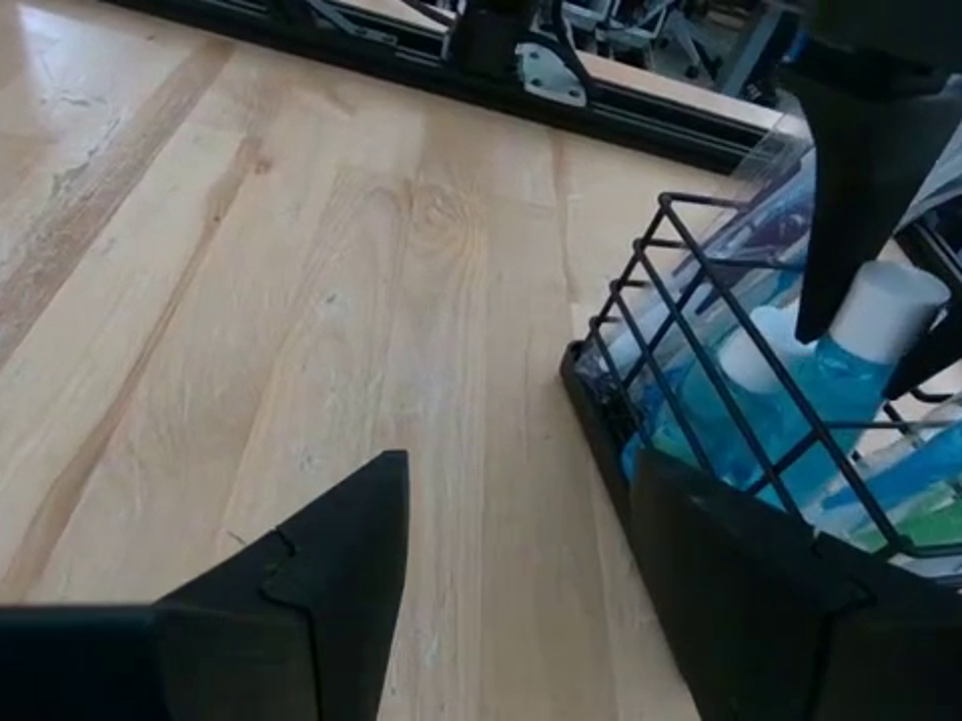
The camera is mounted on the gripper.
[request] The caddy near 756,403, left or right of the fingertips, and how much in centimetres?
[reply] right by 8.4
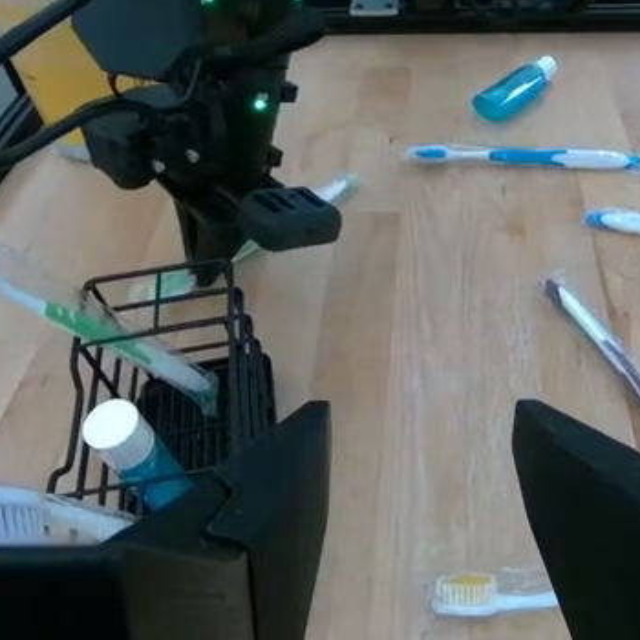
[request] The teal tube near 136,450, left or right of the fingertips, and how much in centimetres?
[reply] left by 10.4
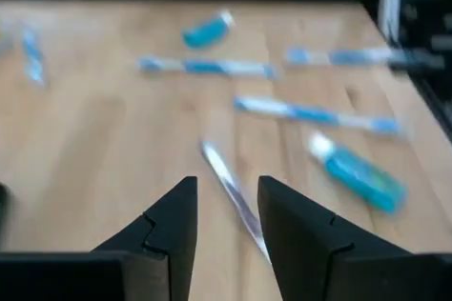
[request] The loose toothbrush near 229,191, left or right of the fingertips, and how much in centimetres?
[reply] right by 1.8
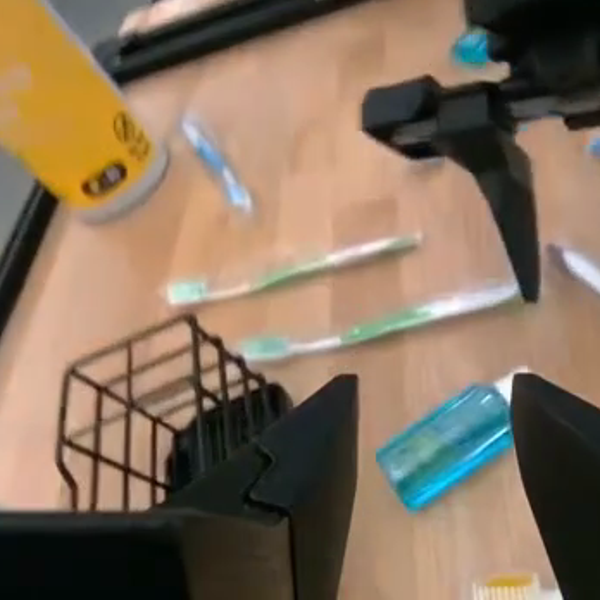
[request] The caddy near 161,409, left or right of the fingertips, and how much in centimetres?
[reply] left by 15.6
